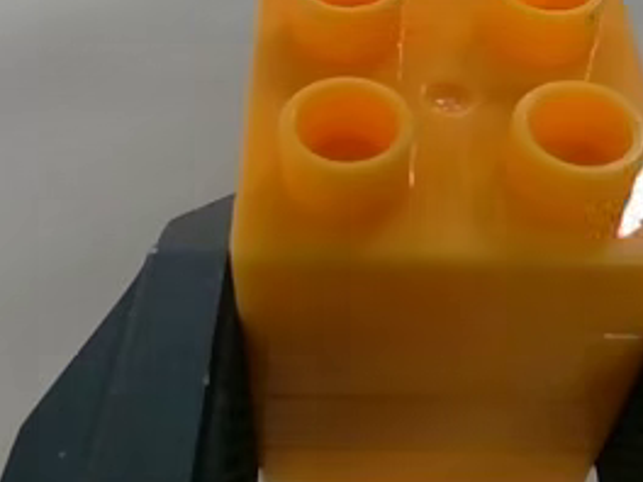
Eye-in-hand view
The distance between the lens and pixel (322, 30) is 7.7 cm.
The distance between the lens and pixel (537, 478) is 8.5 cm.
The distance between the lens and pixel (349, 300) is 7.0 cm.
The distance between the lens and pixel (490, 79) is 7.7 cm.
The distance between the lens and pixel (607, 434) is 8.1 cm.
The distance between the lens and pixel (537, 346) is 7.3 cm.
